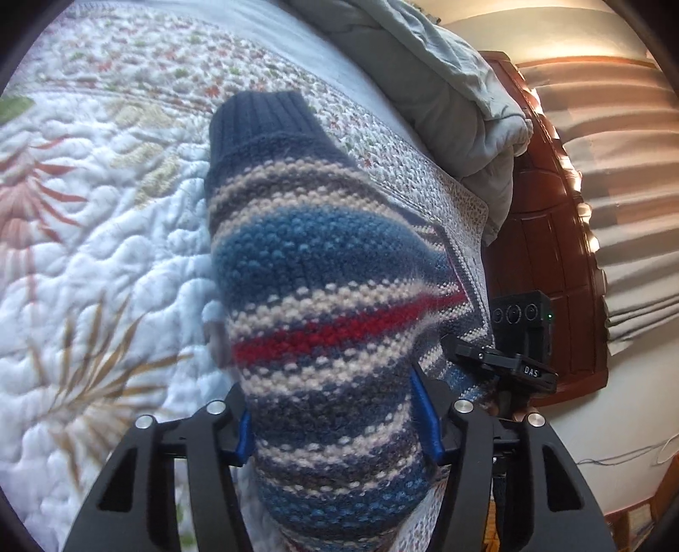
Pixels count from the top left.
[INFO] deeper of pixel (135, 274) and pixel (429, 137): Pixel (429, 137)
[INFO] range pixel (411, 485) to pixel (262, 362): 7.1 cm
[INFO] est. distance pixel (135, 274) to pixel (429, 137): 60.5 cm
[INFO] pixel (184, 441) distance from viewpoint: 6.1 cm
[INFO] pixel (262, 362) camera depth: 7.7 cm
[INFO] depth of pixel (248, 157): 9.2 cm
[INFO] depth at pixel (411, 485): 7.3 cm
